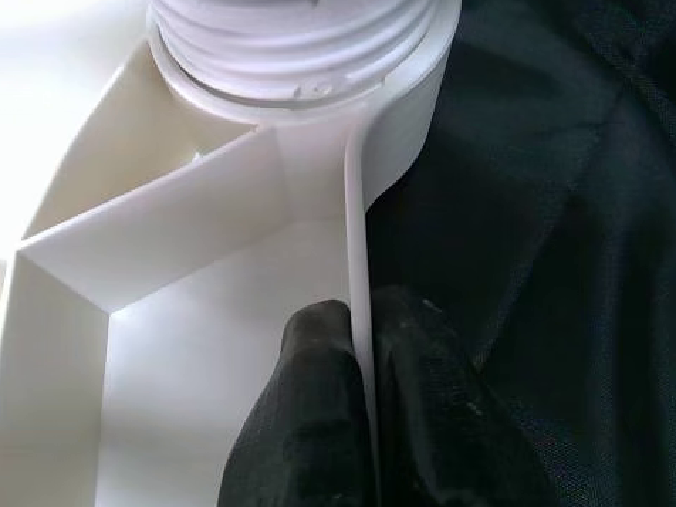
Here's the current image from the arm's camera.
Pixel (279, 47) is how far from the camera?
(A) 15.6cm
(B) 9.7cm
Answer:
B
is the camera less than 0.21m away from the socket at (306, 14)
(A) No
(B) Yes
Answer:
B
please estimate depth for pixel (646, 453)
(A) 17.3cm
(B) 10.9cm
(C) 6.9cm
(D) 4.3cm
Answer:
B
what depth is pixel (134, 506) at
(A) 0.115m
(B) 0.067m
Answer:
A
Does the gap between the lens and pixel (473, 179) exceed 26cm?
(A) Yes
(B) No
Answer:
B
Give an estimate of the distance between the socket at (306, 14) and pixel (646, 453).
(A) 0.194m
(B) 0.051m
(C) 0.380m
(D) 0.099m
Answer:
D
